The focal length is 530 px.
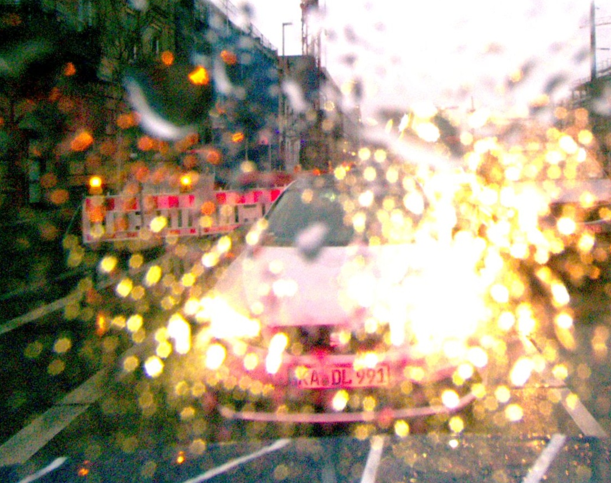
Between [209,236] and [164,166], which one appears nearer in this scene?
[209,236]

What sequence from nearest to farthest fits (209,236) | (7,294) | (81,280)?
(7,294)
(81,280)
(209,236)

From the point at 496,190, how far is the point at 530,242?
1446 millimetres

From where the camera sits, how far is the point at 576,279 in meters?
6.95

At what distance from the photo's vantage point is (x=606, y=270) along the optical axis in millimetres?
7068

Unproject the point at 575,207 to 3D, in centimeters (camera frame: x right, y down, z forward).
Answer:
(380, -48, 695)

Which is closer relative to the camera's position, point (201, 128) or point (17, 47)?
point (17, 47)

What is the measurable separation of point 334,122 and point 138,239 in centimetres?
2623

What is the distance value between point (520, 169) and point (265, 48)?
30.2 m

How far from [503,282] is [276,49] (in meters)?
34.1

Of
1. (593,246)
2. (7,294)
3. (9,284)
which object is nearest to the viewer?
(593,246)

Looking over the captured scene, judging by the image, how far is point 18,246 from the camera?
11.3 m

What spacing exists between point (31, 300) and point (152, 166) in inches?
595

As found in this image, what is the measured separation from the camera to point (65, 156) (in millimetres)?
16622

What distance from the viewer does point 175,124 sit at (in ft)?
80.3

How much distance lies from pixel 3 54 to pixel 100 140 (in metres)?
5.17

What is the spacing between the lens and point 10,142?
15416 mm

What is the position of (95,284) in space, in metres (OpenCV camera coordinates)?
(-3.84, 0.72, 11.01)

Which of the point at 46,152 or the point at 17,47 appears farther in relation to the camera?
the point at 46,152

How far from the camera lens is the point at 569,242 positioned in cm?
701

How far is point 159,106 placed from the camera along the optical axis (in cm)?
2263

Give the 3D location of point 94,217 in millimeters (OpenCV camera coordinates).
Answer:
(-3913, -547, 10932)

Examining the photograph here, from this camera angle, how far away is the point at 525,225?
727 cm
